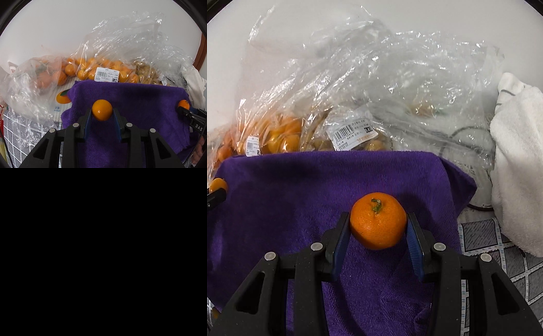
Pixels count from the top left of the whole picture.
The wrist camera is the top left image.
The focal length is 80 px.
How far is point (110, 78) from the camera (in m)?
0.19
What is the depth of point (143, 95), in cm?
16.6
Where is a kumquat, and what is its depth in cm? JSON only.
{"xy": [102, 109], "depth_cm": 10.7}
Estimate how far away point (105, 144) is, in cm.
11.3
